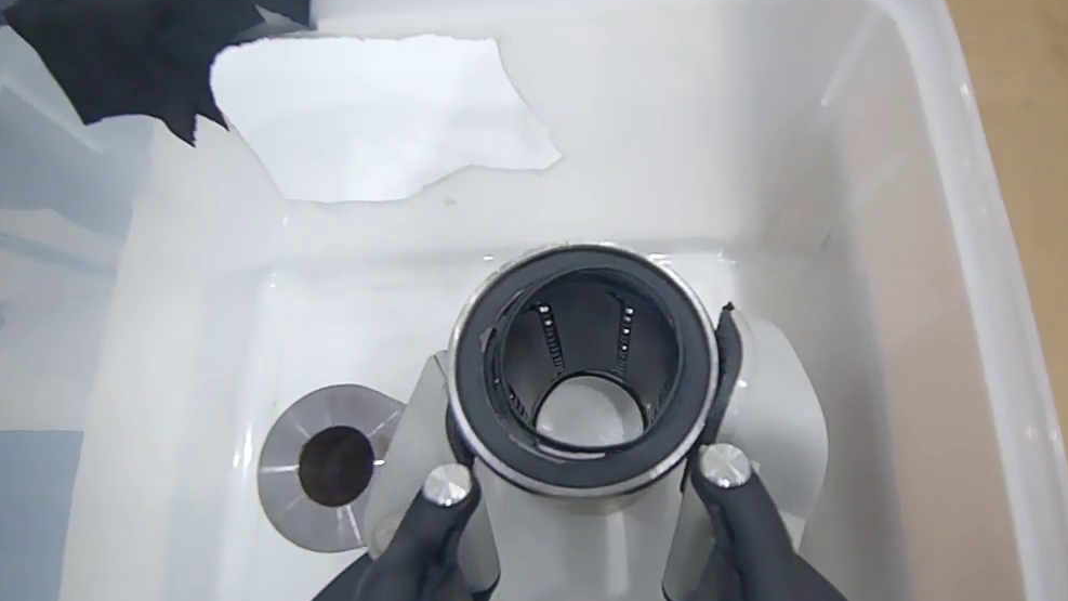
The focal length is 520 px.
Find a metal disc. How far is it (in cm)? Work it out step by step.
Location: (341, 427)
Opposite edges: (299, 544), (345, 384)
Span in pixels = √((345 - 299)² + (544 - 384)²) = 166 px
Actual span ≈ 3.7 cm
Distance from the camera = focal length × actual span / span in pixels = 520 × 3.7 / 166 = 11.6 cm
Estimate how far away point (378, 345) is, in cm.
17.9
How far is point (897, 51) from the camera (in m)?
0.09
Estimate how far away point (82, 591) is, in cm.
15.5
